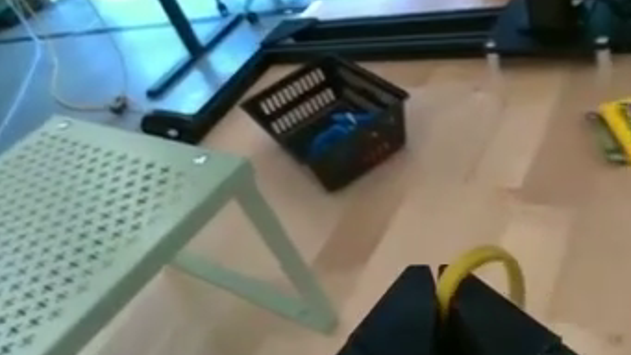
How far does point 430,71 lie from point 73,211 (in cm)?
40.3

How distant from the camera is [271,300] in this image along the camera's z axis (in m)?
0.465

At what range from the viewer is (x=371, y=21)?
0.740m

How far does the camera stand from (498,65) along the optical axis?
0.595m

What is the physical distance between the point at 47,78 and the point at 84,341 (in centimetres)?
384.6

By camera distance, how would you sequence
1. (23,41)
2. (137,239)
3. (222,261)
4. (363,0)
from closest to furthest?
(137,239)
(222,261)
(363,0)
(23,41)

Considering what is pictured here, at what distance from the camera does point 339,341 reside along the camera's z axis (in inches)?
16.18

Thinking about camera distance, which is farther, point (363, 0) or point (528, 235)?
point (363, 0)

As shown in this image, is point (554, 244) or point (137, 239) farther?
point (554, 244)

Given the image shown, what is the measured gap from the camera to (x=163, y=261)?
30.7 cm

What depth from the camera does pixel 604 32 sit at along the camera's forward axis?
53.2 centimetres

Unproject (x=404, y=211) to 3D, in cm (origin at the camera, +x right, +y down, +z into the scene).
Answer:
(7.3, 2.8, 48.5)

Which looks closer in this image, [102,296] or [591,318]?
[102,296]

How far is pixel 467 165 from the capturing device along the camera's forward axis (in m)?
0.497

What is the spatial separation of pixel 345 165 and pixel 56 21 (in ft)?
14.974

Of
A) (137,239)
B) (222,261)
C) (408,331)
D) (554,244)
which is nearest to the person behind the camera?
(408,331)

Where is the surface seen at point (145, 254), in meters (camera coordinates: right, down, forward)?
(-0.082, 0.038, 0.301)

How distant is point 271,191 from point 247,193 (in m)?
0.235

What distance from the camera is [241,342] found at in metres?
0.445

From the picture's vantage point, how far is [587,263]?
1.243 feet

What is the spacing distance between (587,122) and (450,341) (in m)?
0.452

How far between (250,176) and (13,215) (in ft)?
0.514

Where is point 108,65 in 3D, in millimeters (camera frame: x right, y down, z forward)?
(-1171, -637, 3559)
